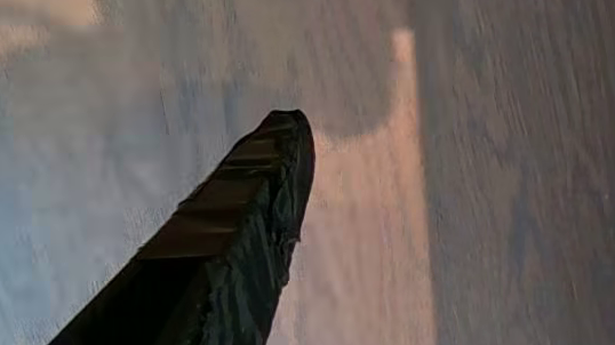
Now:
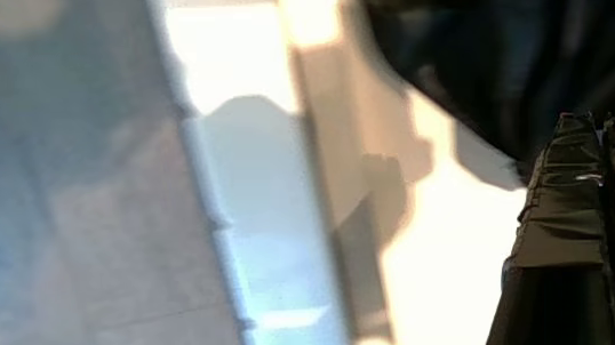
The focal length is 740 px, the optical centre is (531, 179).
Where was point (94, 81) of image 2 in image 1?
[6, 234]
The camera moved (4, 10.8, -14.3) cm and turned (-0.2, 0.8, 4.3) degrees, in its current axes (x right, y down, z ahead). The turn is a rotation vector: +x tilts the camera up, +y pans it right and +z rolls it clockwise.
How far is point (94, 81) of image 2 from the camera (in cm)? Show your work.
Match in image 1: (6, 234)
Lens distortion: too large to triangulate
Depth by eye ~ 48.3 cm
